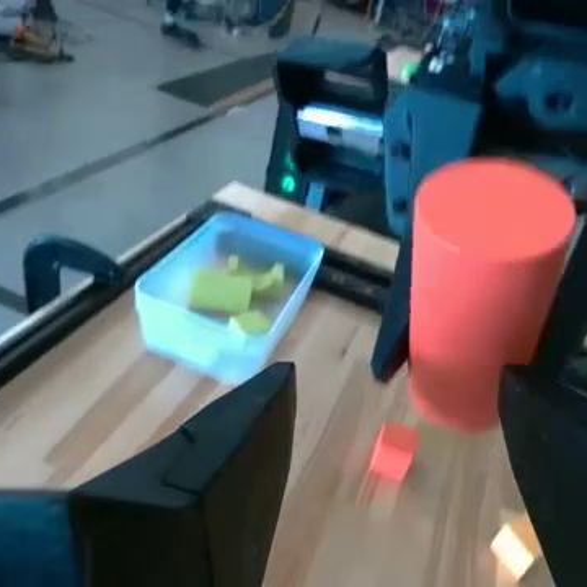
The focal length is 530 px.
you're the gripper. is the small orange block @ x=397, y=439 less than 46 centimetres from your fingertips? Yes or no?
Yes
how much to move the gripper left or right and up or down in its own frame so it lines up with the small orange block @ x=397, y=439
Right by 2.0 centimetres and down by 20.3 centimetres
